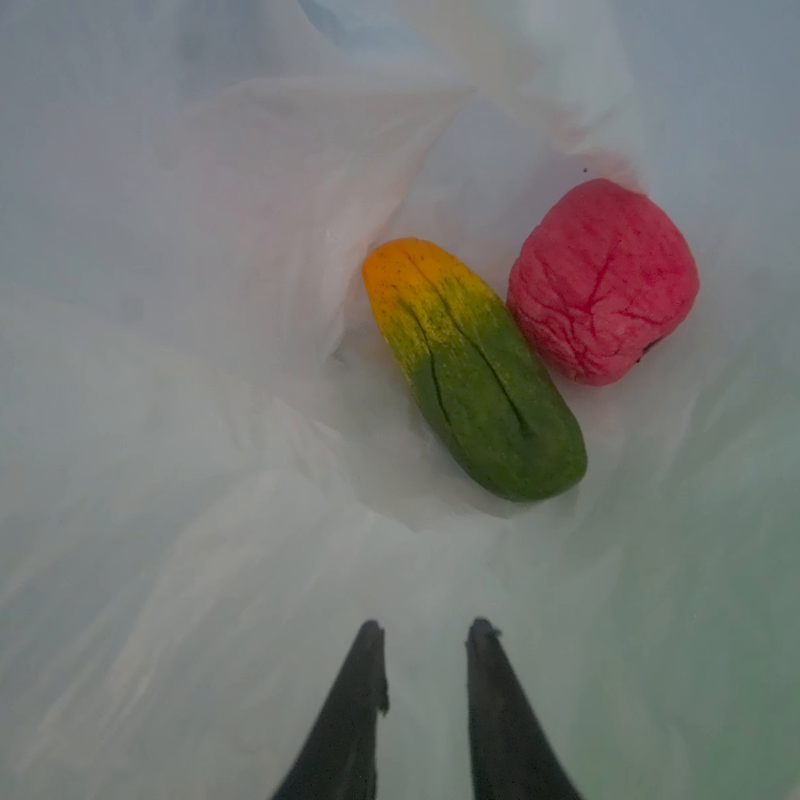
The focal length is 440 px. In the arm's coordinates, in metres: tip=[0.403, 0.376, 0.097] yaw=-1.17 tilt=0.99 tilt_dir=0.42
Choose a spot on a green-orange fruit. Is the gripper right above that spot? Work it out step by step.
Green-orange fruit: pixel (475, 374)
Going straight down, the gripper lands at: (427, 650)
Error right in the image ~ 0.021 m
Error up in the image ~ 0.087 m
Image right, in the arm's axes = (cos(yaw), sin(yaw)) = (cos(-1.17), sin(-1.17)) = (0.390, -0.921)
Image up, in the arm's axes = (-sin(yaw), cos(yaw)) = (0.921, 0.390)
Move = error right * image right + error up * image up = 0.021 * (0.390, -0.921) + 0.087 * (0.921, 0.390) = (0.088, 0.015) m
Goal = tip + move = (0.403, 0.376) + (0.088, 0.015) = (0.491, 0.391) m
Distance to move = sqrt(0.088**2 + 0.015**2) = 0.089 m
Lined up (within 0.02 m)? 0.089 >= 0.02, so no
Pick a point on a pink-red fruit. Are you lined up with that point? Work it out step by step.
Pink-red fruit: pixel (603, 277)
Going straight down, the gripper lands at: (427, 650)
Error right in the image ~ 0.067 m
Error up in the image ~ 0.110 m
Image right, in the arm's axes = (cos(yaw), sin(yaw)) = (cos(-1.17), sin(-1.17)) = (0.390, -0.921)
Image up, in the arm's axes = (-sin(yaw), cos(yaw)) = (0.921, 0.390)
Move = error right * image right + error up * image up = 0.067 * (0.390, -0.921) + 0.110 * (0.921, 0.390) = (0.127, -0.019) m
Goal = tip + move = (0.403, 0.376) + (0.127, -0.019) = (0.530, 0.357) m
Distance to move = sqrt(0.127**2 + (-0.019)**2) = 0.128 m
Lined up (within 0.02 m)? 0.128 >= 0.02, so no
